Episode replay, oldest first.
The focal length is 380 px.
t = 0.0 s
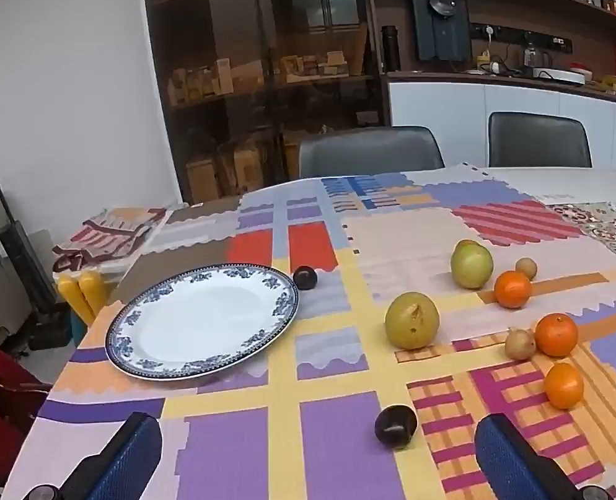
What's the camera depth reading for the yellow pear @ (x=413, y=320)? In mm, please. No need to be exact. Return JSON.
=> {"result_mm": 299}
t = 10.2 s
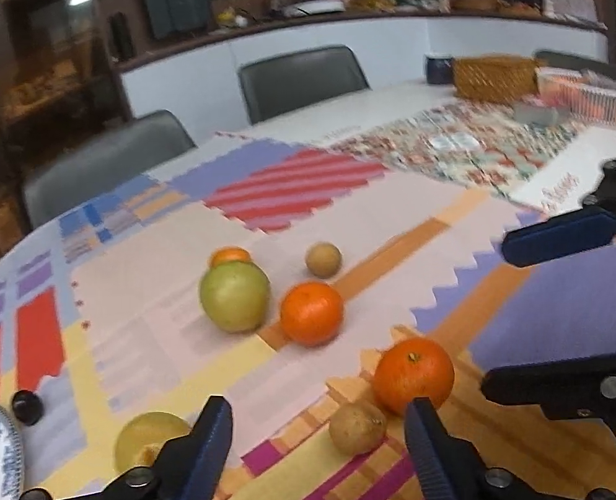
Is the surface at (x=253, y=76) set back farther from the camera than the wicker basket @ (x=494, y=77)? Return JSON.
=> {"result": true}
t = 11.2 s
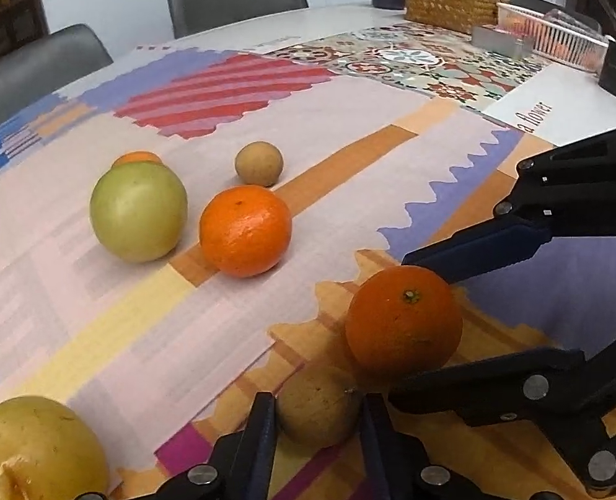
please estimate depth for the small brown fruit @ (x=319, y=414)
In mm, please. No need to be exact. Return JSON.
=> {"result_mm": 100}
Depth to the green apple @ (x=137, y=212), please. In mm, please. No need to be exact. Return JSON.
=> {"result_mm": 153}
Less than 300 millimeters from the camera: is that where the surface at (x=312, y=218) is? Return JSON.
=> {"result": true}
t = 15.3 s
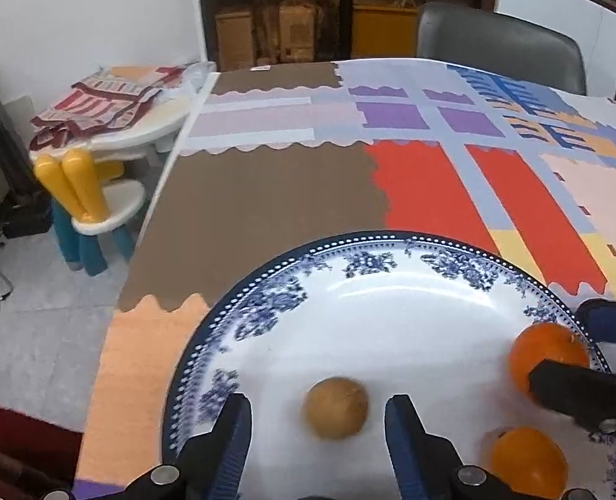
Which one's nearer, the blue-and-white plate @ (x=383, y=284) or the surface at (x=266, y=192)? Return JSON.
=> {"result": "blue-and-white plate @ (x=383, y=284)"}
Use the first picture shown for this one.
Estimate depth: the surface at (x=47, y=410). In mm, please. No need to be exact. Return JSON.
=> {"result_mm": 286}
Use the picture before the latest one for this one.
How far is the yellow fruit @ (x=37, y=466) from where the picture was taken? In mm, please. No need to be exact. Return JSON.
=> {"result_mm": 70}
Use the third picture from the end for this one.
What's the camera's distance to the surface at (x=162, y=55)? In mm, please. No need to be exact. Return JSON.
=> {"result_mm": 1045}
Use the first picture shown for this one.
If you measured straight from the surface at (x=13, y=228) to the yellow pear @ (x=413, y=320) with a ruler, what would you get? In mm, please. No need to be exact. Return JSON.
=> {"result_mm": 1980}
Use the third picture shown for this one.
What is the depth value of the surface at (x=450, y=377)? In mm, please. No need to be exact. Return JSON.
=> {"result_mm": 97}
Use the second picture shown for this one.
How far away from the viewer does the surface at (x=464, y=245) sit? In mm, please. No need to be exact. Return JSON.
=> {"result_mm": 297}
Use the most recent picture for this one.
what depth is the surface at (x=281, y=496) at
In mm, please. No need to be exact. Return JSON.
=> {"result_mm": 125}
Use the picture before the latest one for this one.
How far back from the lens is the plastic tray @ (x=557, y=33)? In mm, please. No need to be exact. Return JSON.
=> {"result_mm": 504}
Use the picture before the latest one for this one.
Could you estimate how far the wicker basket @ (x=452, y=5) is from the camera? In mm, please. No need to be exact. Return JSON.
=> {"result_mm": 597}
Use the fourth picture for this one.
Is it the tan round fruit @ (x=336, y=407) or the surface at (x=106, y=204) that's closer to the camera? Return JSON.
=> {"result": "tan round fruit @ (x=336, y=407)"}
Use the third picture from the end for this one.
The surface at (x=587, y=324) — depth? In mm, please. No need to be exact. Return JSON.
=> {"result_mm": 200}
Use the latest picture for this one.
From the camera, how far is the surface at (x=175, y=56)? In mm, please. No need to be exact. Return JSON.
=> {"result_mm": 1304}
